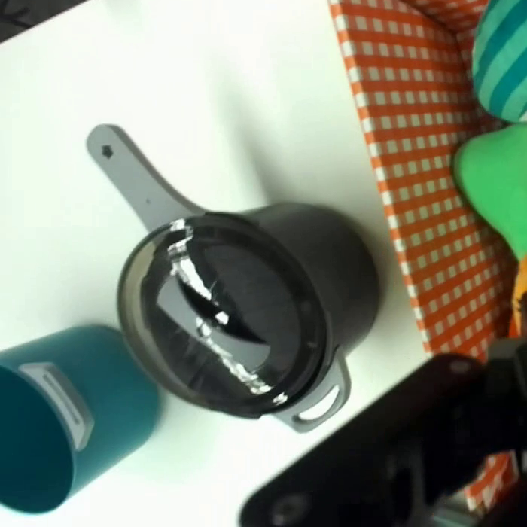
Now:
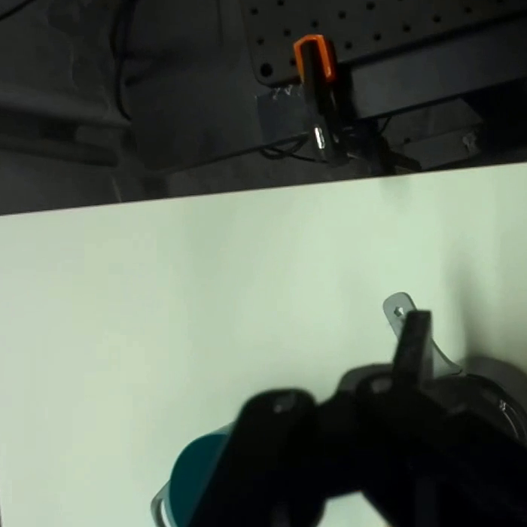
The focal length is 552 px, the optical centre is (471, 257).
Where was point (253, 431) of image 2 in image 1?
on the gripper
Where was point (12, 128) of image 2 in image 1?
out of view
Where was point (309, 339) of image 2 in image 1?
[93, 235]
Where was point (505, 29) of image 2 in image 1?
out of view
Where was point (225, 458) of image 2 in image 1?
on the gripper
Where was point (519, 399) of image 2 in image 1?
[289, 238]
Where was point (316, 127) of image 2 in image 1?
out of view
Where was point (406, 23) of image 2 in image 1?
out of view
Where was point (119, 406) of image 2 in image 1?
out of view
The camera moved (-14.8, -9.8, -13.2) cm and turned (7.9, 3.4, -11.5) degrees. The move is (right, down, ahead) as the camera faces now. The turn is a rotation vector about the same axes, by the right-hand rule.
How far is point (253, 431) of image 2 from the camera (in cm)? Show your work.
In image 1: it moves with the camera, so can't triangulate
Depth by eye ≈ 10.0 cm
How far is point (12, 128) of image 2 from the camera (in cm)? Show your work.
In image 1: out of view, so can't triangulate
Depth by eye ≈ 110.3 cm
